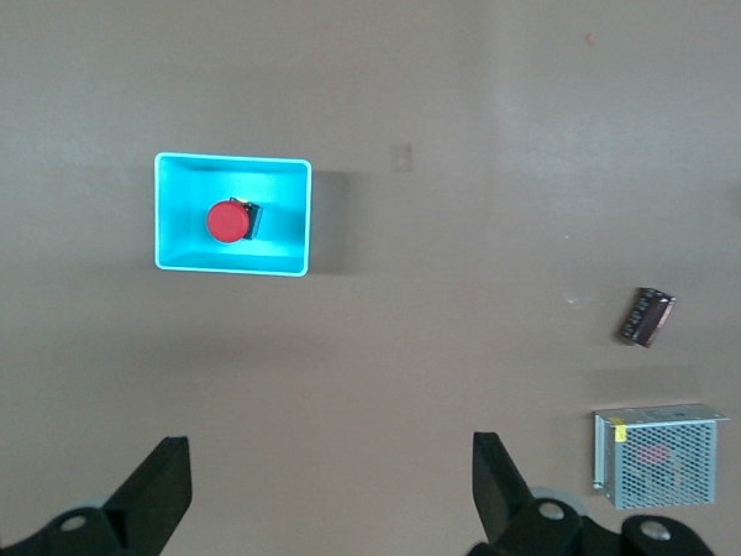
Question: To slide the cyan bin @ x=168, y=209 toward the centre of the photo, which side of it should you push on, left or right?
Answer: Left.

Question: Would you need to subtract from the red button @ x=227, y=223's x-coordinate to reach the centre's x?
Answer: No.

Question: Suppose a robot drags the cyan bin @ x=168, y=209 a little to the left. Relative to the image, is that away from the centre or toward the centre?
Answer: Away from the centre.

